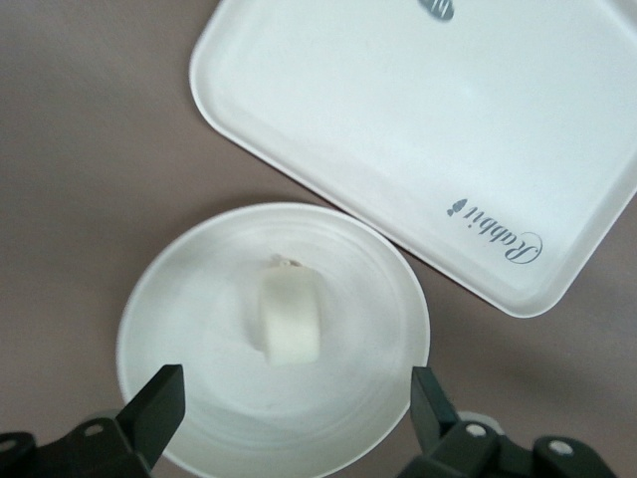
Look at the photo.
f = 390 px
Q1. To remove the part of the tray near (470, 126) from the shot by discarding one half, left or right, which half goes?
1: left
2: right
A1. 2

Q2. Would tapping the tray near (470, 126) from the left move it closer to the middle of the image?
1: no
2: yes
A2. 1

